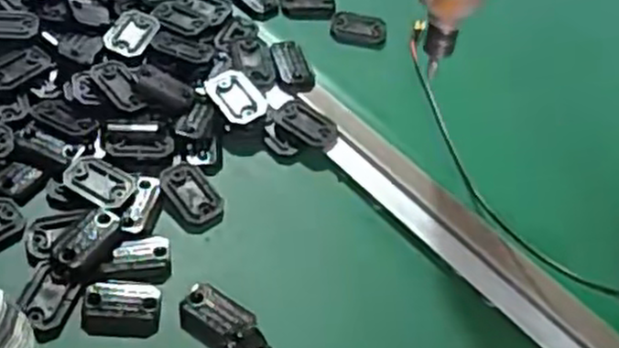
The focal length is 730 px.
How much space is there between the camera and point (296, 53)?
51.9cm

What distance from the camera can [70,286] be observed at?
39.2 cm

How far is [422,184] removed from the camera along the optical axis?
0.474 m

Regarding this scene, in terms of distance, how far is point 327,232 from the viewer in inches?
17.61

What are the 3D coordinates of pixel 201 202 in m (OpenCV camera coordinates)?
(-0.066, 0.017, 0.440)

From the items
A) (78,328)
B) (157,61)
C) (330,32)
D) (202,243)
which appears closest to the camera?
(78,328)

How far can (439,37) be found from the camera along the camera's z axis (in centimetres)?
43.0

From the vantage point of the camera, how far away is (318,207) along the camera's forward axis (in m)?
0.458

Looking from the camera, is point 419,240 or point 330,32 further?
point 330,32

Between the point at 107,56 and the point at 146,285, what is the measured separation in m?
0.164

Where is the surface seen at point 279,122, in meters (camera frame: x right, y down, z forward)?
(-0.020, -0.034, 0.484)

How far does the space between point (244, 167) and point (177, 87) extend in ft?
0.228

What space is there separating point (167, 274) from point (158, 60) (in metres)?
0.153

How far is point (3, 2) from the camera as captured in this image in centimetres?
49.5

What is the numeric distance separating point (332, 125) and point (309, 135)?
0.017 metres

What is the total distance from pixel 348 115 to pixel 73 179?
183 mm

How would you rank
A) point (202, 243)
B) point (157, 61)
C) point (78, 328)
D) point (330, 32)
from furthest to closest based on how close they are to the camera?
point (330, 32) > point (157, 61) > point (202, 243) > point (78, 328)

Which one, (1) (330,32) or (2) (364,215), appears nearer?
(2) (364,215)

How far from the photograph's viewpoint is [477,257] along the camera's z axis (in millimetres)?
447

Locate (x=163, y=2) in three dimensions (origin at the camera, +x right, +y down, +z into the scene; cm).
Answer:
(-10.5, -12.3, 52.2)

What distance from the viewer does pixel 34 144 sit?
1.450ft

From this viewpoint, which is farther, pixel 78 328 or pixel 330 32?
pixel 330 32

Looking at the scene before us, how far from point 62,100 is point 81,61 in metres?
0.028
